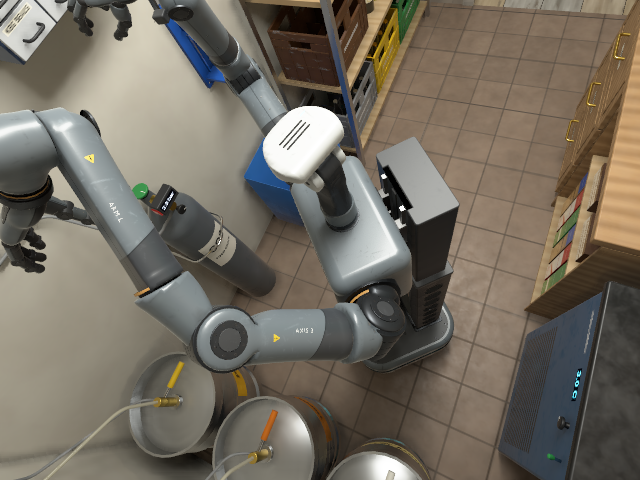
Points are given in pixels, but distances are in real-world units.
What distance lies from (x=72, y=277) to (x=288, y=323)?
102.3 cm

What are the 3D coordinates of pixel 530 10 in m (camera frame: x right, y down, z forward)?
(1.401, -1.527, 2.505)

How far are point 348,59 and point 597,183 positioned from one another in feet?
3.929

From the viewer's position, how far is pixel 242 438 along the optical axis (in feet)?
4.758

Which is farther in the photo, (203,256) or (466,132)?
(466,132)

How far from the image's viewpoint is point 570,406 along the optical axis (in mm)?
1017

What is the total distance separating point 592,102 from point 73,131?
2.003 meters

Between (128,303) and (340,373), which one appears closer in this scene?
(128,303)

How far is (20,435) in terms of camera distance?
4.077ft

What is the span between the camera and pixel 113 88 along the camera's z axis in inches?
46.71

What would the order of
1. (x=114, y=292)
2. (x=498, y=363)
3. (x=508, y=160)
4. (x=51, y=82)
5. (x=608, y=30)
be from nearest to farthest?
(x=51, y=82) → (x=114, y=292) → (x=498, y=363) → (x=508, y=160) → (x=608, y=30)

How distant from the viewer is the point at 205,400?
1.542 metres

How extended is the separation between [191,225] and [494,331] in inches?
58.19

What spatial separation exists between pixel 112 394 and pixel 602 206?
1.885m

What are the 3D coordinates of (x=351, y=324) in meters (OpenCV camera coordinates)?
(0.053, 0.142, 0.634)

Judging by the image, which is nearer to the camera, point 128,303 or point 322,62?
point 128,303

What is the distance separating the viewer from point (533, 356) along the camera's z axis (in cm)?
152.9

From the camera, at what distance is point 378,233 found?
0.723m

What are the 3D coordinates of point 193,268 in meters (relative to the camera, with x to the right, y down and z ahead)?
(-0.607, 0.137, 1.806)

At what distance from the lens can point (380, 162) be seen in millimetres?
763

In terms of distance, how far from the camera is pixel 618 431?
0.884m

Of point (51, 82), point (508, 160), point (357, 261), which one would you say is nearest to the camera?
point (357, 261)

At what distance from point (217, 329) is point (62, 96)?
0.960m
